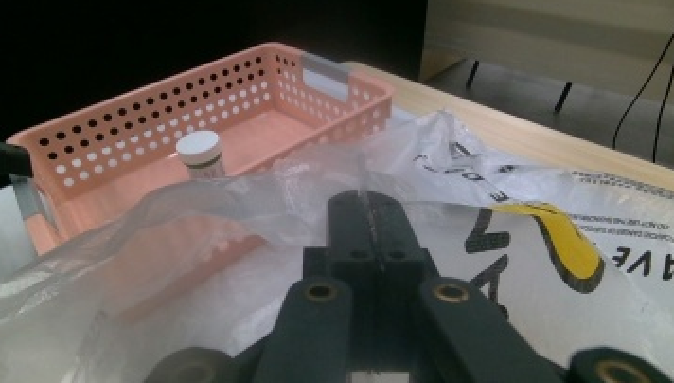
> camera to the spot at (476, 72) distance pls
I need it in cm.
Its depth is about 205.6 cm.
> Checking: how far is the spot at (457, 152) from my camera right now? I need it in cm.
Close to 35.9 cm.
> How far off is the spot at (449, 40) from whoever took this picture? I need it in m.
Roughly 1.630 m.
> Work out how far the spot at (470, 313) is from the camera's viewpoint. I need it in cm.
6.4 cm from the camera.
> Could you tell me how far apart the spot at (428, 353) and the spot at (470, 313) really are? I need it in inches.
The distance is about 0.4 in.
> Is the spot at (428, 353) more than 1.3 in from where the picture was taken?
yep
